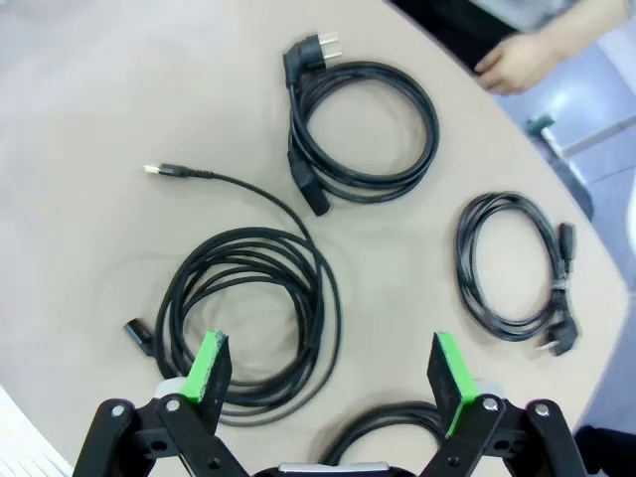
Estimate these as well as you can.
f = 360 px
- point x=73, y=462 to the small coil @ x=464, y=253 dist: 43.0 cm
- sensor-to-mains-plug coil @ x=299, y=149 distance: 30.7 cm
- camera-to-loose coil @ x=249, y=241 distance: 29.0 cm
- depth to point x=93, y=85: 28.3 cm
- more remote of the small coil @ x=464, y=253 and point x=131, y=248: the small coil @ x=464, y=253
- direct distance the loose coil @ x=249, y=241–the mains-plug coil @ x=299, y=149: 9.1 cm
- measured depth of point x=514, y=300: 34.5 cm
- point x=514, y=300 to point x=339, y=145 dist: 24.3 cm
